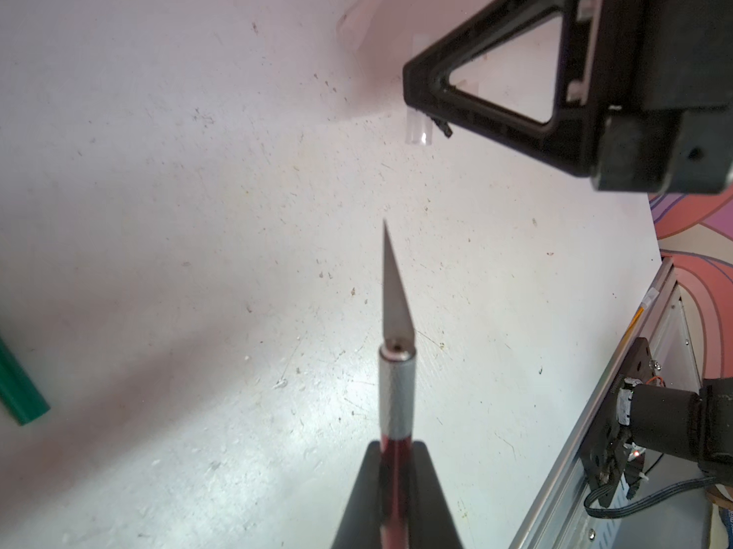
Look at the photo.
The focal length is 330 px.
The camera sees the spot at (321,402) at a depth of 16.8 centimetres.
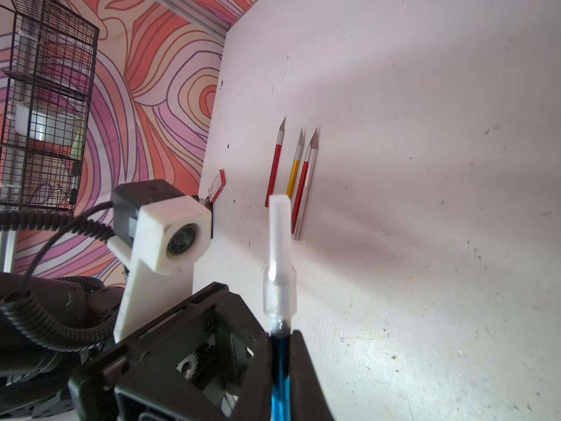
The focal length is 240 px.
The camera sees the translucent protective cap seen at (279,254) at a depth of 8.7 centimetres.
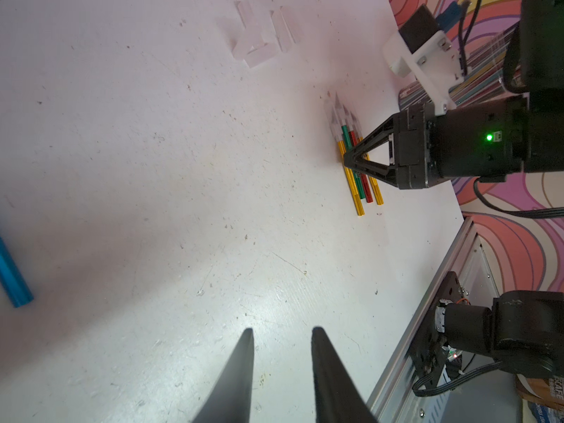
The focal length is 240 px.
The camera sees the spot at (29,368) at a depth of 12.4 centimetres.
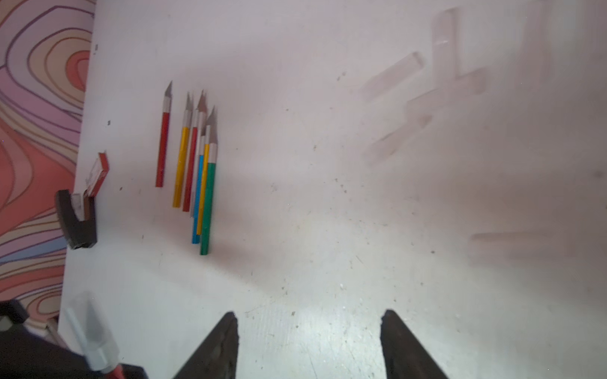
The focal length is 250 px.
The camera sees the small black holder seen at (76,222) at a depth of 44.3 centimetres.
